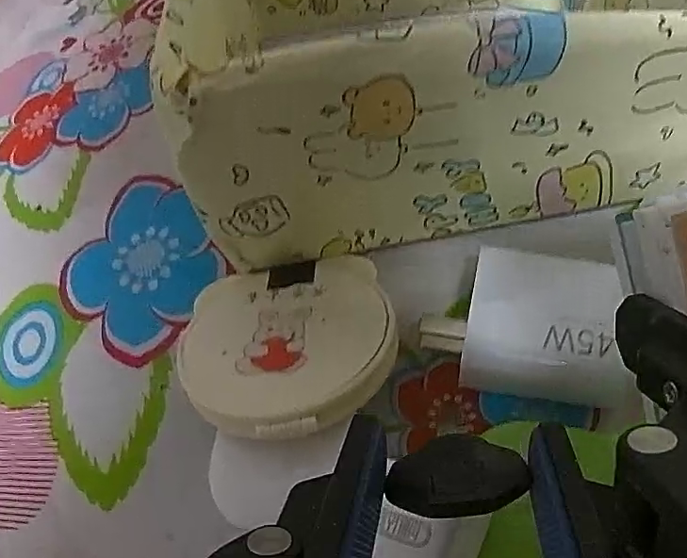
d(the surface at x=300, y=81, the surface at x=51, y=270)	6.7 inches.
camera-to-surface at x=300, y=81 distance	5.7 inches.
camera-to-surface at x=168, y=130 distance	6.2 inches.
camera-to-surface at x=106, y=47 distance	13.5 inches.
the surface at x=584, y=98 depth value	6.3 inches.
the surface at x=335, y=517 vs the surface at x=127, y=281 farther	The surface at x=127, y=281.
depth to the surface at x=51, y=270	9.8 inches.
